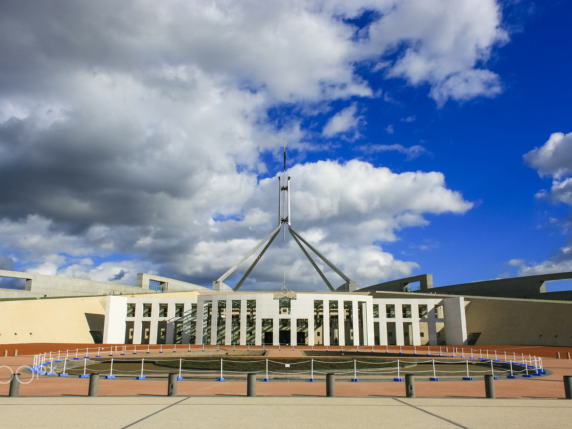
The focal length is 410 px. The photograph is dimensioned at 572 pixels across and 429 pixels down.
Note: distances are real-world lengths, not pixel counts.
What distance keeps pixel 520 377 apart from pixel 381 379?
6.42 metres

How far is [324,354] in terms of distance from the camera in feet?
100

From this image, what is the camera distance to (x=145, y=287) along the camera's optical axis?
66184 mm

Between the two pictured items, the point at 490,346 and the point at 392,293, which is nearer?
the point at 490,346

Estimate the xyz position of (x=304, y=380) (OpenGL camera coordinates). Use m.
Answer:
(0.81, -7.25, -17.97)

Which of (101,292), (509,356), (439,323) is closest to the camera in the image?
(509,356)

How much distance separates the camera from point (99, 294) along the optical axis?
6326cm

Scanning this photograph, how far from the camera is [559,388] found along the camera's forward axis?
1474 cm

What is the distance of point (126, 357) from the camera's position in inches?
1034

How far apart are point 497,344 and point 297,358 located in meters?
30.2

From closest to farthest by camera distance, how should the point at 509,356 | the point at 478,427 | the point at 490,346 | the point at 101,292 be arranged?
1. the point at 478,427
2. the point at 509,356
3. the point at 490,346
4. the point at 101,292

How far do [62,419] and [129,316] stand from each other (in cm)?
4403

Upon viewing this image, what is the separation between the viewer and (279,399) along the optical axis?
1202 cm

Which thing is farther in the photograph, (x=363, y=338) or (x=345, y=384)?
(x=363, y=338)

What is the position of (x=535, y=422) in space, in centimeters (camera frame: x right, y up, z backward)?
(532, -443, -878)

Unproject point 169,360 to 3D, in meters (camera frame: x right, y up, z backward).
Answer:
(-6.98, -8.78, -24.69)

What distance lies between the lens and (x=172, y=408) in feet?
33.6

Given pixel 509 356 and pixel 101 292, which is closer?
pixel 509 356

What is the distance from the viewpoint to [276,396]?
12659 mm

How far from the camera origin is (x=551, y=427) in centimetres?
828

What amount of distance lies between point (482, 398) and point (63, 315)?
44311mm

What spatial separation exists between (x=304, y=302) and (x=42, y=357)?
86.0 ft

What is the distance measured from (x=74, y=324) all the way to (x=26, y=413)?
40.7m
